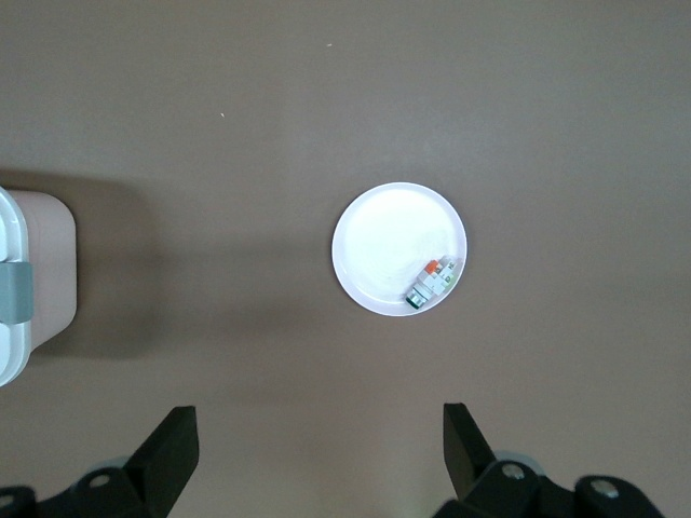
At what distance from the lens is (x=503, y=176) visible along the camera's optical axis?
0.574 m

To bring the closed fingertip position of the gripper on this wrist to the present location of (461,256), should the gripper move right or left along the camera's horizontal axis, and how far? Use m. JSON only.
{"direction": "right", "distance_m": 0.168}

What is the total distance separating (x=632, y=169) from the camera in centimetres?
57.6

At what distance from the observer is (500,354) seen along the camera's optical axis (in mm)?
616

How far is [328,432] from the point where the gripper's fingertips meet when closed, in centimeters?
50.7

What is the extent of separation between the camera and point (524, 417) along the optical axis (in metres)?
0.632

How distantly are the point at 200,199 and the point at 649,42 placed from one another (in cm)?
63.7

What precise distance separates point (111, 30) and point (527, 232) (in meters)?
0.617

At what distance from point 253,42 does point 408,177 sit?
0.884ft

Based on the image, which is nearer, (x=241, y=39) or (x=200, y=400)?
(x=241, y=39)

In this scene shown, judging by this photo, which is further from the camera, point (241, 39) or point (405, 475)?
point (405, 475)

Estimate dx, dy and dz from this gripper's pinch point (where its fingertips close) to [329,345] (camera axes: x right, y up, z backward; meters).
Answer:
(-0.015, -0.064, -0.444)

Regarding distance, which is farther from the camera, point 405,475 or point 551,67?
point 405,475

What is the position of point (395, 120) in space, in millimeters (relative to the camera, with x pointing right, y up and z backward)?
(64, 188, -560)

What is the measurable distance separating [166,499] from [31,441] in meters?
0.680

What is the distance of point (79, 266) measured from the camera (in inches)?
22.91

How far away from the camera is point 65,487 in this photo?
0.633 meters

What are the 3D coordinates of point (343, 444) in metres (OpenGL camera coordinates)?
(-0.006, -0.279, -0.633)

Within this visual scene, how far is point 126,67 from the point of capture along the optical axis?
1.779ft

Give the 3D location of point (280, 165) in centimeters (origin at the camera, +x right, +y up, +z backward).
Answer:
(-9.2, 12.9, -56.6)

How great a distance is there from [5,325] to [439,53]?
1.976 ft

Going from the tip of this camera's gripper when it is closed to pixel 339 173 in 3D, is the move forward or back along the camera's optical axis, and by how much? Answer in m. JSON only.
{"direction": "forward", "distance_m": 0.406}

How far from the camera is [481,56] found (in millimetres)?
549

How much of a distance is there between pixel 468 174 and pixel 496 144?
5.5cm

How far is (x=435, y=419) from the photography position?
0.630 metres
